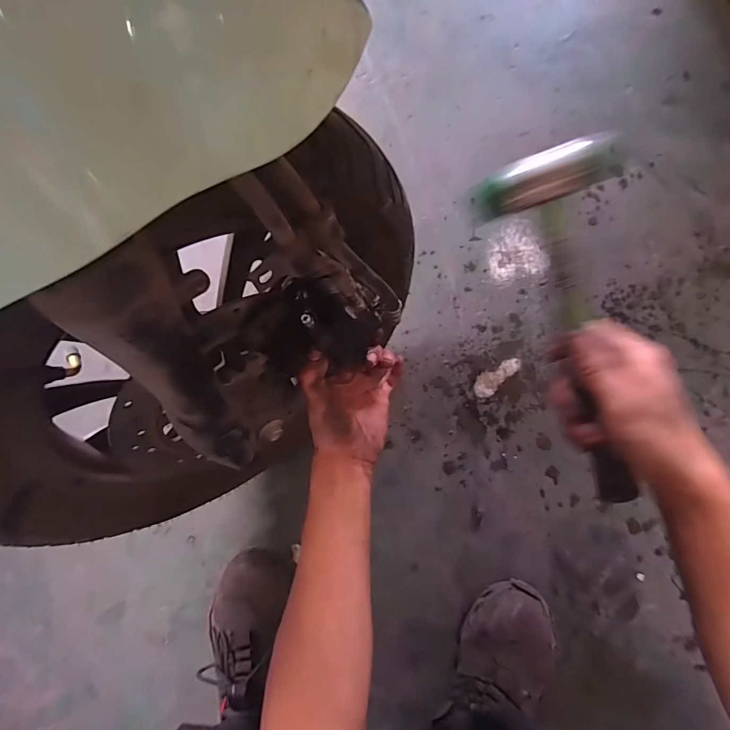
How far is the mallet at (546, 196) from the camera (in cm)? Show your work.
Edges: (590, 134), (604, 503)
True span: about 28.1 cm
Apparent span = sqrt((604 - 590)^2 + (503 - 134)^2) = 369 px
Focal length: about 420 px
Distance from the camera = focal length * true span / apparent span = 420 * 28.1 / 369 = 32.0 cm
